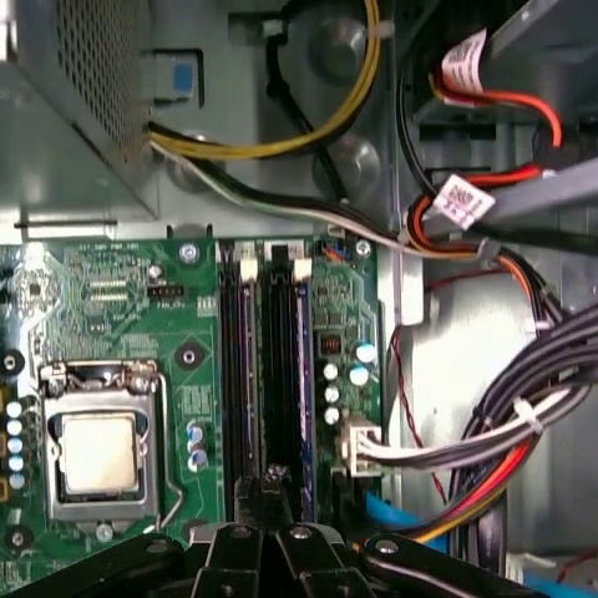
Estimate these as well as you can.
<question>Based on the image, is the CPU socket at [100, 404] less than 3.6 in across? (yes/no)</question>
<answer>Yes.</answer>
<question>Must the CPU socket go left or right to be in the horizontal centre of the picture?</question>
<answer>Right.</answer>
